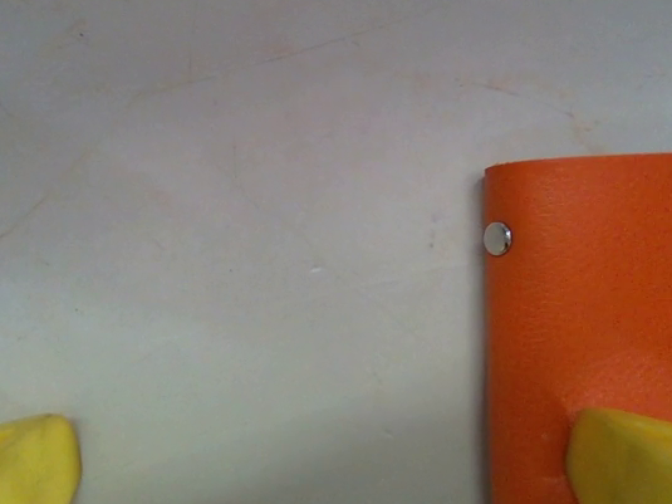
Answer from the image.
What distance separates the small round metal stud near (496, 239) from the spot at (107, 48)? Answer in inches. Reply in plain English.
As the crow flies, the small round metal stud near (496, 239) to the spot at (107, 48) is 3.2 inches.
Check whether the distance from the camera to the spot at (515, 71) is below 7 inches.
yes
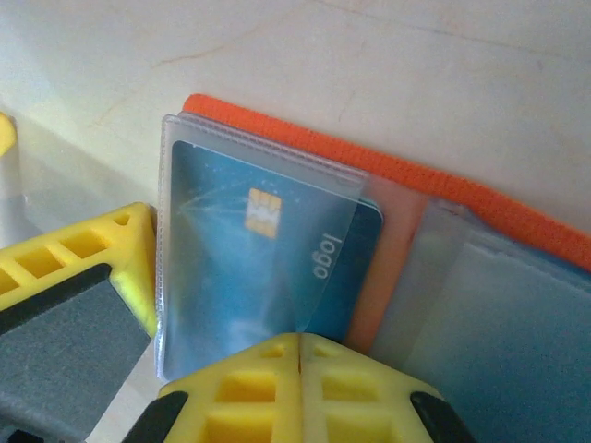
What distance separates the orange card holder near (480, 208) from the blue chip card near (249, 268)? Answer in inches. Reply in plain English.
As the crow flies, the orange card holder near (480, 208) to the blue chip card near (249, 268) is 2.2 inches.
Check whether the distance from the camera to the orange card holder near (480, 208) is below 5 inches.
yes
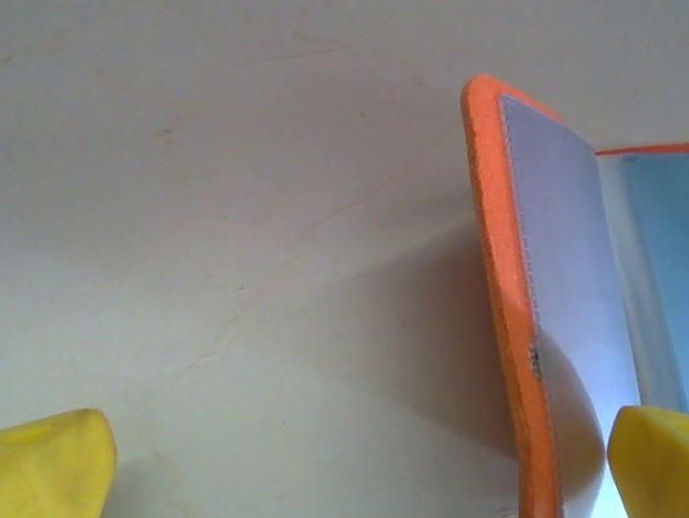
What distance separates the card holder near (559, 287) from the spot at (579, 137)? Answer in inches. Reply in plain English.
As the crow flies, the card holder near (559, 287) to the spot at (579, 137) is 2.8 inches.
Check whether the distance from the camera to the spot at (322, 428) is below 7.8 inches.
yes
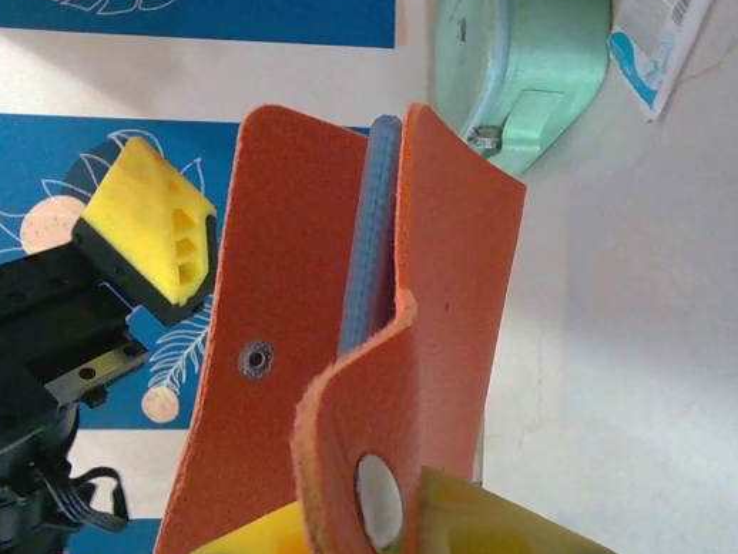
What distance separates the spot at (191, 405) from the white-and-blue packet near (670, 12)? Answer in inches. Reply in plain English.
As the crow flies, the spot at (191, 405) to the white-and-blue packet near (670, 12) is 26.9 inches.
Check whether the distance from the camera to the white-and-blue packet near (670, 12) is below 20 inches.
yes
